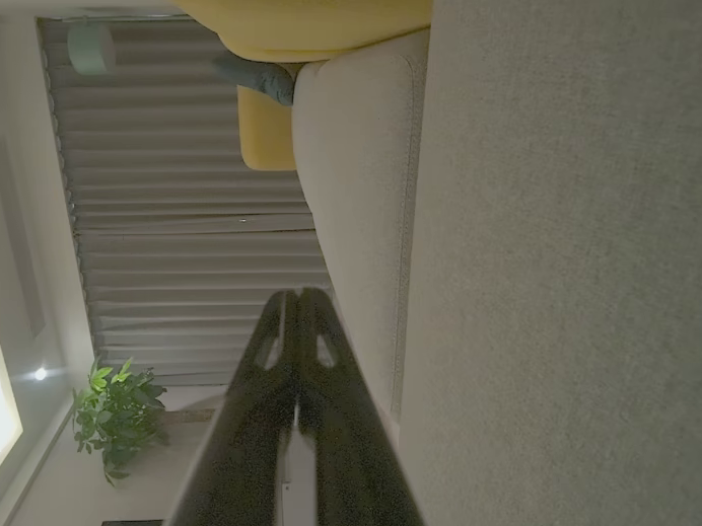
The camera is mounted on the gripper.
Of point (184, 160) and point (505, 422), which sits deeper in the scene?
A. point (184, 160) B. point (505, 422)
-> A
What's the depth to point (144, 149)?
A. 209 cm B. 631 cm C. 1097 cm D. 363 cm
-> D
Estimate depth: point (578, 84).
A. 40 cm B. 19 cm C. 164 cm D. 81 cm
-> B
I'm checking: point (116, 489) further than 500 cm from the camera?
A. Yes B. No
-> B
I want to know how far point (384, 15) is from the camera.
A. 29 cm B. 15 cm C. 8 cm D. 57 cm
-> D
how far away is point (644, 259) from the camera in this shot
A. 30 cm B. 5 cm C. 10 cm D. 17 cm
-> D
